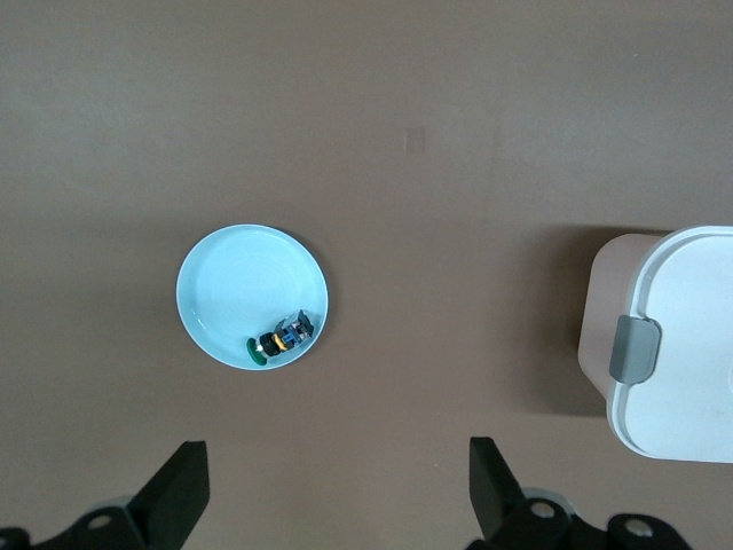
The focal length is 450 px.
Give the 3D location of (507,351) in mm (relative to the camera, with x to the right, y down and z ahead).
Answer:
(179, 92, 575)

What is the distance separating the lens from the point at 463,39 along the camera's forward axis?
49.0 centimetres

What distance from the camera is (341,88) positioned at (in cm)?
50.2

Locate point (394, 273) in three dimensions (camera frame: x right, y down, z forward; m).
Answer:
(0.030, -0.008, 0.552)

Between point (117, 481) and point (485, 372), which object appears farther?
point (117, 481)

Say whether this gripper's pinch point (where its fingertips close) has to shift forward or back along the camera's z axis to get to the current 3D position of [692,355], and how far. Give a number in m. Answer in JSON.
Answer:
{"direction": "forward", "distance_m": 0.244}

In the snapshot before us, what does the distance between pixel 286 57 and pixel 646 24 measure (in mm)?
400

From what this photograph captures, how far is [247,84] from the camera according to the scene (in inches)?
19.71

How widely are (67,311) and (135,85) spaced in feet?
0.965

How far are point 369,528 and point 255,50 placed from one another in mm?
646

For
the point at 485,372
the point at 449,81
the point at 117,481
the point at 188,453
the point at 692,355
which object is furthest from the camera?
the point at 117,481

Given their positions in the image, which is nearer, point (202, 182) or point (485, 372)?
point (202, 182)

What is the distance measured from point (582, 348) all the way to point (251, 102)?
0.490 metres

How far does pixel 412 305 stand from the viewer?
56.1 cm

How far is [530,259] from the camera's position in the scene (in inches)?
21.55

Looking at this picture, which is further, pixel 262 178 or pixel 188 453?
pixel 262 178

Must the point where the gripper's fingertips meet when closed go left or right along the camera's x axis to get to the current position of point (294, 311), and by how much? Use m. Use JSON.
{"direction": "left", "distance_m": 0.084}

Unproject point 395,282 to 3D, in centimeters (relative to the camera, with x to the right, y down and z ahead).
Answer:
(3.2, 0.3, 55.4)

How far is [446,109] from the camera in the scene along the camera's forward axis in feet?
1.663

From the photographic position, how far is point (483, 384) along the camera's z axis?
1.923 ft

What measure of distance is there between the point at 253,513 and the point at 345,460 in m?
0.160

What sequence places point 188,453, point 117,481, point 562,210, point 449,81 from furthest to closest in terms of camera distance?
point 117,481 > point 562,210 > point 449,81 > point 188,453

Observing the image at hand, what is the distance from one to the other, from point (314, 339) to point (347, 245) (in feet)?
0.401

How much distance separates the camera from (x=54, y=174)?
0.523m

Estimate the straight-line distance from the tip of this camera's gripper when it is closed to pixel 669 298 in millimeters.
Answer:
367

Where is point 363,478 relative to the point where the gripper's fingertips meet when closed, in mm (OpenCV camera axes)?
(1, 215, 455)

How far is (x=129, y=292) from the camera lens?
1.826 feet
